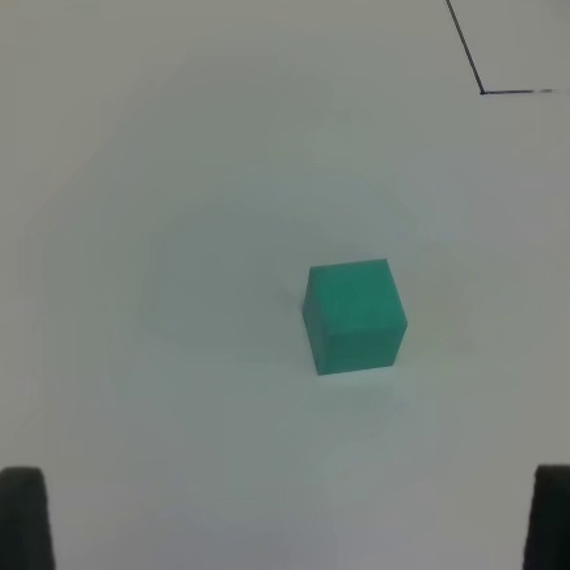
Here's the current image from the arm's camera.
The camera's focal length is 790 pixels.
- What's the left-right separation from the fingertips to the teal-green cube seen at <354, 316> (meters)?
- 0.04 m right
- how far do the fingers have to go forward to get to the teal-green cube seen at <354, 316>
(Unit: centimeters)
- 24 cm
